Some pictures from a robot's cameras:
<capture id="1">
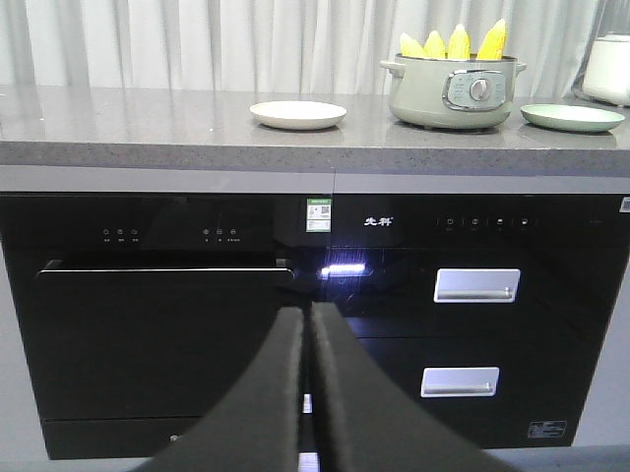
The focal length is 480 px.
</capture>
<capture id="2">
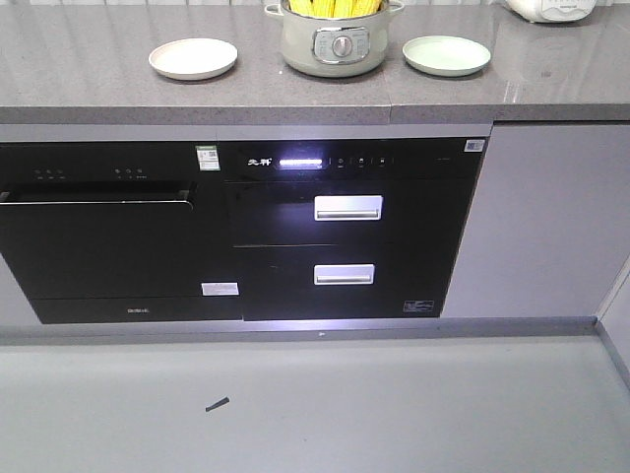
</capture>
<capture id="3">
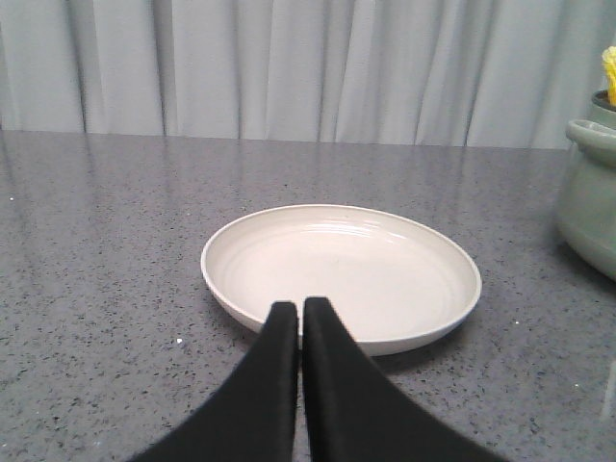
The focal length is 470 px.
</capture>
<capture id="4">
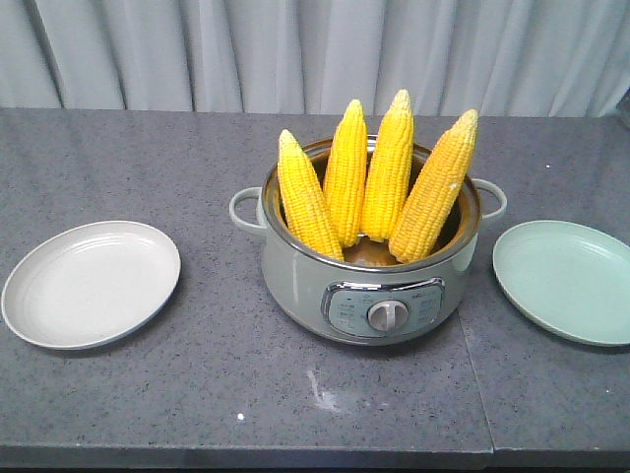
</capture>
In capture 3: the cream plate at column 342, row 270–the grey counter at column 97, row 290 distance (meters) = 0.2
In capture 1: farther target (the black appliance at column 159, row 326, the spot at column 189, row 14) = spot at column 189, row 14
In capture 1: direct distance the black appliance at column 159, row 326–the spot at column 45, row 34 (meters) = 0.9
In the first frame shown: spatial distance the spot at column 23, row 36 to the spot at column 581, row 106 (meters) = 1.5
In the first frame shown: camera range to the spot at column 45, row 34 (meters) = 1.4
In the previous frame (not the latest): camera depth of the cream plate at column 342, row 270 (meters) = 0.4
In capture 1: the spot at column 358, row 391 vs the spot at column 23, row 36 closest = spot at column 358, row 391
